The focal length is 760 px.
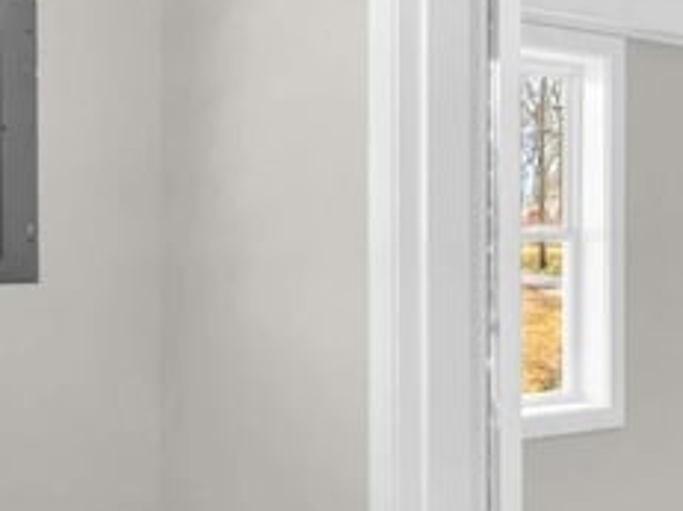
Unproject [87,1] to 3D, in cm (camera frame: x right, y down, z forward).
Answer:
(-81, -80, 228)

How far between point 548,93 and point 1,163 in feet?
6.75

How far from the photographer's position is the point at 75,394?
2.28 meters

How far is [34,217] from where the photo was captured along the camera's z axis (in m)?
2.19

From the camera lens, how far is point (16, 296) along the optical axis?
218cm

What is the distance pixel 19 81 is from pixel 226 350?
104 cm

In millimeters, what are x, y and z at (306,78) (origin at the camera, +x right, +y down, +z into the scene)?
(-89, -371, 1602)

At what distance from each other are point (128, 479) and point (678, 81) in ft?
8.23

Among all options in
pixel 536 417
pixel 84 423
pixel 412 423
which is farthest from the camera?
pixel 536 417

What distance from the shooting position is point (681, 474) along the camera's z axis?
3.22 meters

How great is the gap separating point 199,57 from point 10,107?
60 centimetres

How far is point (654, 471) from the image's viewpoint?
3.16 metres

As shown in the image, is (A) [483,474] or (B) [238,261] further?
(B) [238,261]

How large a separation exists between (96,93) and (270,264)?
975mm

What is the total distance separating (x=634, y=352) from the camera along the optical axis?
310 centimetres

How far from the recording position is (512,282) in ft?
4.45

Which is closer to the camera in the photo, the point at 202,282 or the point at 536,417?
the point at 202,282

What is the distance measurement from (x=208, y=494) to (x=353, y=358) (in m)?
0.85

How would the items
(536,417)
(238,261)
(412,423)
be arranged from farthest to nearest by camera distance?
(536,417) > (238,261) > (412,423)

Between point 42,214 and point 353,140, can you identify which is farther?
point 42,214

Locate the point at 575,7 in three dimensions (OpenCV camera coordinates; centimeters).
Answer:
(78, -88, 287)

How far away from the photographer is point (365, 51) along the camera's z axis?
141 centimetres

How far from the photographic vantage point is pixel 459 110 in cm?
132
